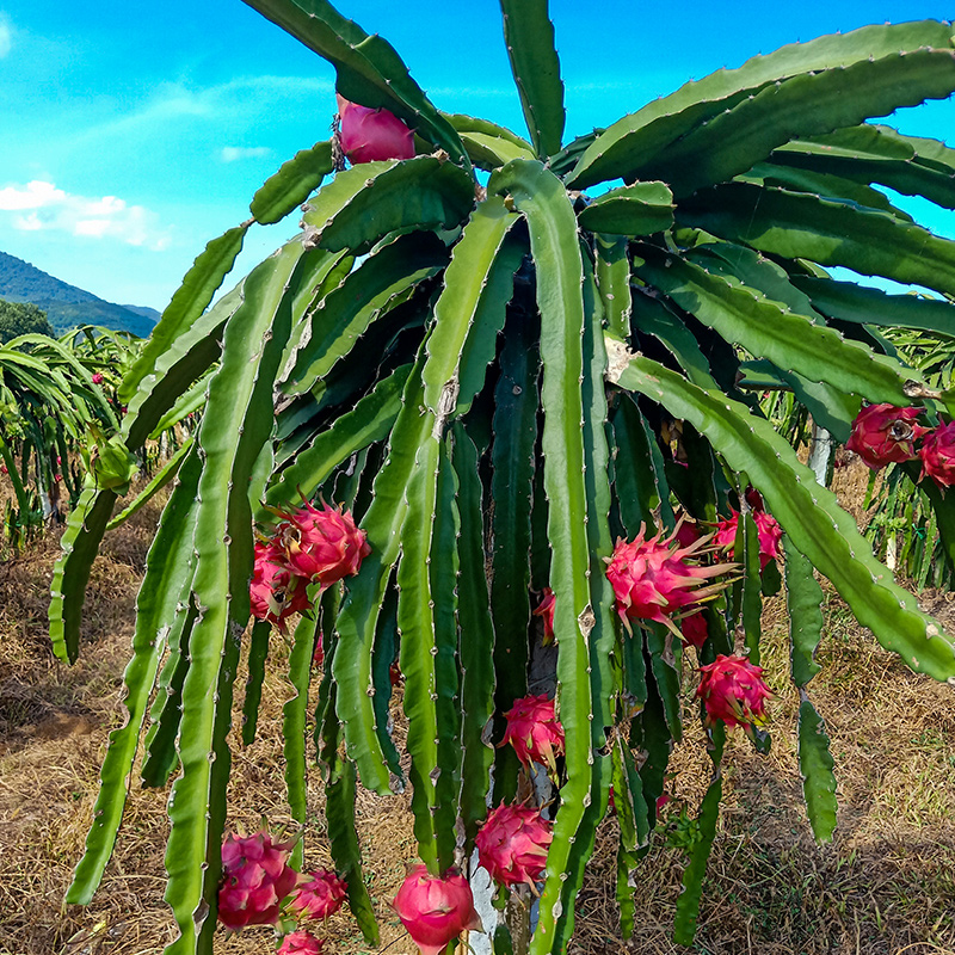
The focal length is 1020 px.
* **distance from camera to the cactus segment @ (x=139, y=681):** 49.0 inches
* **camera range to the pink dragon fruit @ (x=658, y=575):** 45.0 inches
